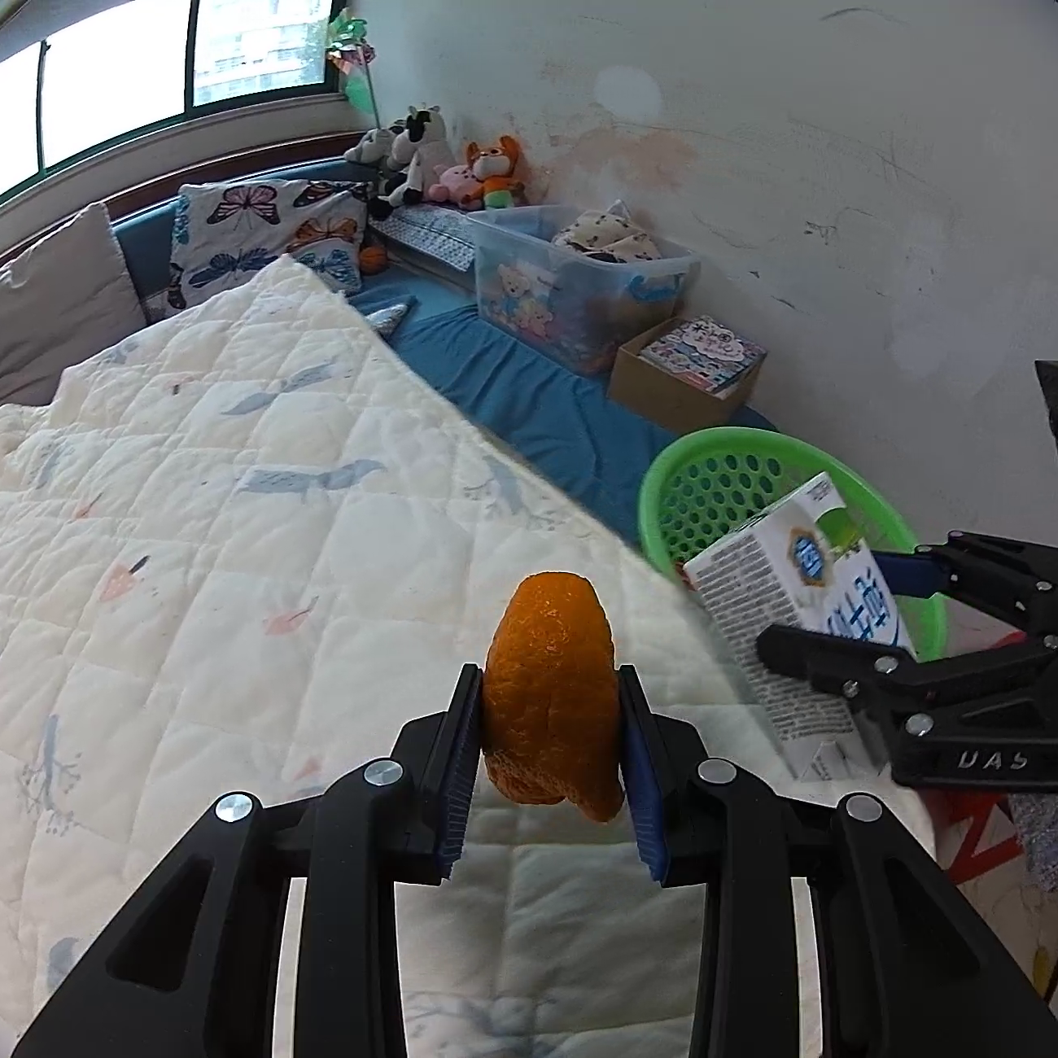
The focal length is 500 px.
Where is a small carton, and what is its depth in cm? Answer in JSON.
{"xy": [796, 563], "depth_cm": 15.4}
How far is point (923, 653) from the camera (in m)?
0.29
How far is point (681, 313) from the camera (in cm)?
97.2
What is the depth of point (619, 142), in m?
0.83
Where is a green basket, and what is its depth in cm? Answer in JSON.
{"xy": [710, 479], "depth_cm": 41.9}
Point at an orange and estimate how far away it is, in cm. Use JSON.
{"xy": [552, 721], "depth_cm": 9.7}
